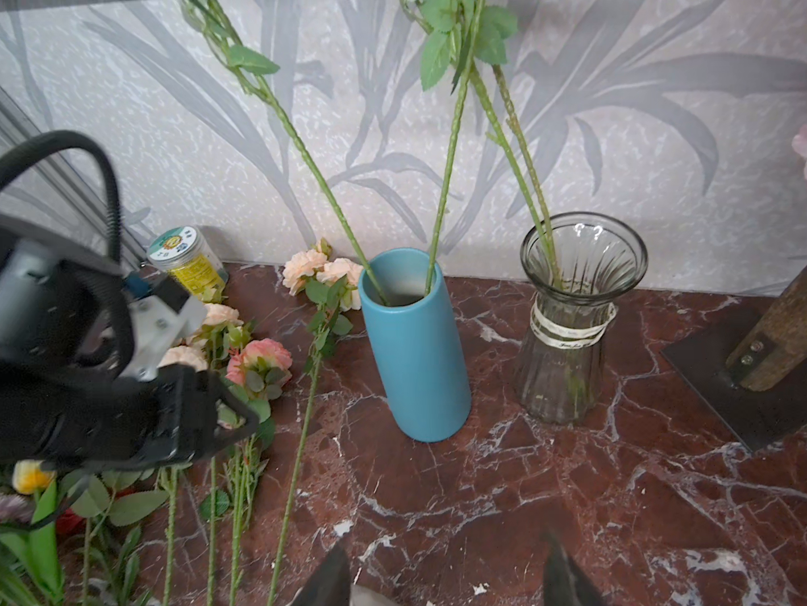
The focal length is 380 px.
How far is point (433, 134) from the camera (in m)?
0.486
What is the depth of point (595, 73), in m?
0.402
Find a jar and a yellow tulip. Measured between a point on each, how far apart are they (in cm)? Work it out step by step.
Jar: at (599, 271), depth: about 34.7 cm
Yellow tulip: at (30, 482), depth: about 41.6 cm
Difference in the image plane: about 62.4 cm
Depth difference = 41.6 - 34.7 = 6.9 cm
Total distance = sqrt(difference in the image plane^2 + depth difference^2) = sqrt(62.4^2 + 6.9^2) = 62.8 cm
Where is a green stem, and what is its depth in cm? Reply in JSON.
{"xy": [277, 565], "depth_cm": 40.9}
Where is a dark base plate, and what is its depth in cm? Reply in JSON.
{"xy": [761, 416], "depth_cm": 43.7}
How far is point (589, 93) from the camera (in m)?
0.418
